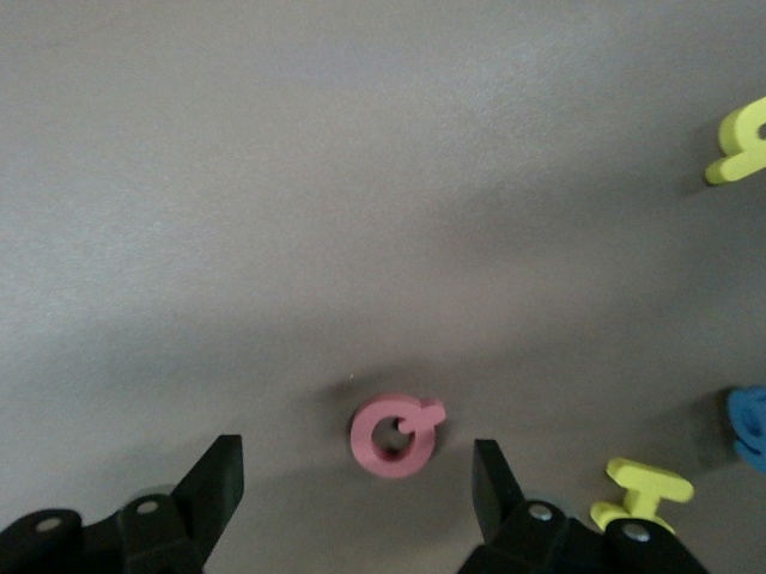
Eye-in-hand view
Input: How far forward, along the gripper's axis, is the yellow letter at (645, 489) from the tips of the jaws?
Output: 0.6 inches
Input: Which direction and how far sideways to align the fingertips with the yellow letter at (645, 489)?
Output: 4.4 inches to the right
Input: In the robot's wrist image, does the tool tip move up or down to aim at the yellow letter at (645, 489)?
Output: Down
